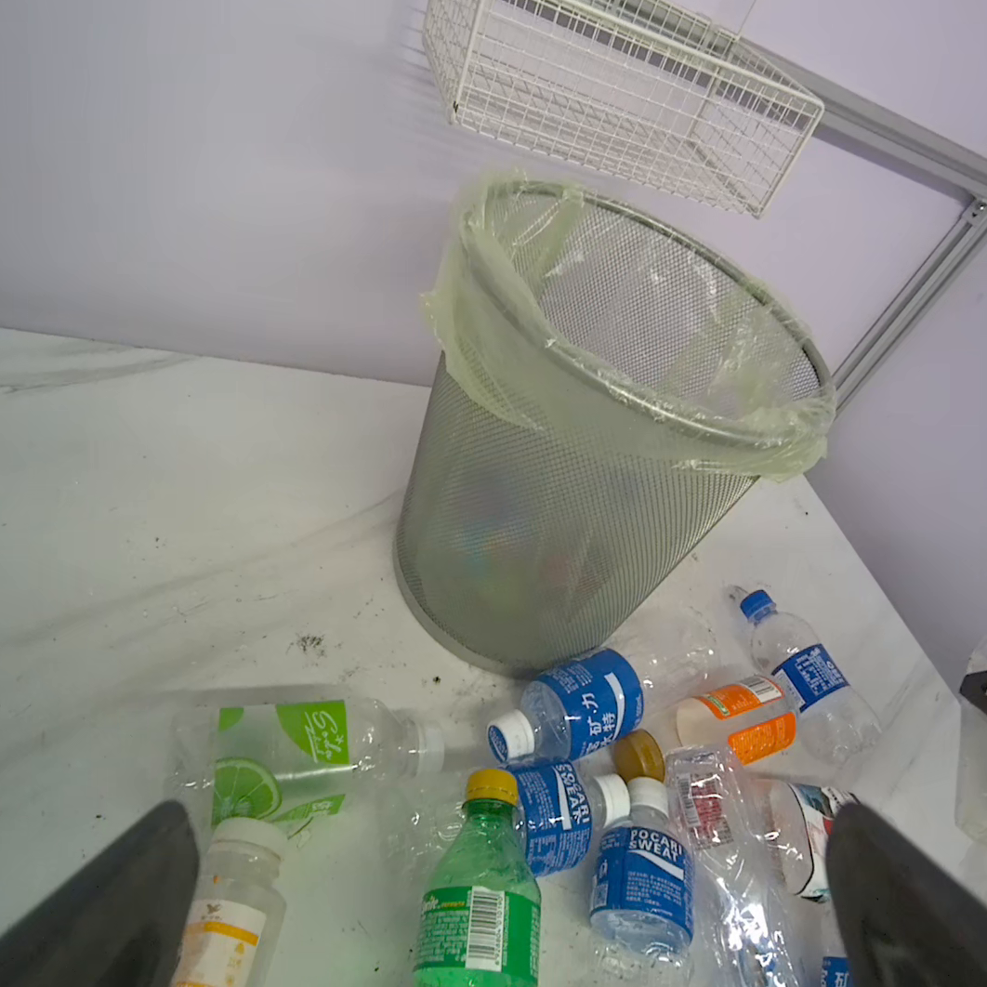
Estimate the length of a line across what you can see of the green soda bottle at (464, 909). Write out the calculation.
Physical span ≈ 5.8 cm
Edge pixels: (423, 907), (539, 915)
Span in pixels = sqrt((539 - 423)^2 + (915 - 907)^2) = 116 px
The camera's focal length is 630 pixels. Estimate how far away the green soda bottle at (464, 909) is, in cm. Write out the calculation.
Distance from the camera = focal length * physical span / span in pixels = 630 * 5.8 / 116 = 31.5 cm
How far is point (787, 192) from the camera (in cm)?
69.2
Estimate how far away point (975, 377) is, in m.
0.774
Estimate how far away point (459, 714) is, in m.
0.478
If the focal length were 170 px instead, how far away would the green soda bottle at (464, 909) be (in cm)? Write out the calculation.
Distance from the camera = focal length * physical span / span in pixels = 170 * 5.8 / 116 = 8.5 cm
